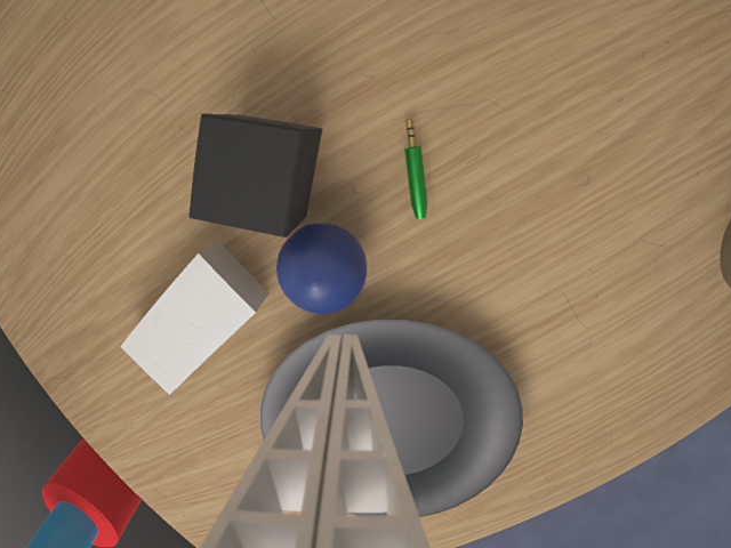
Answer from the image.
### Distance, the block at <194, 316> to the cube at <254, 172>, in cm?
8.9

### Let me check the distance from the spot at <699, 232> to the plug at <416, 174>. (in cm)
17.5

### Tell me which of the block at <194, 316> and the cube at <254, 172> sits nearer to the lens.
cube

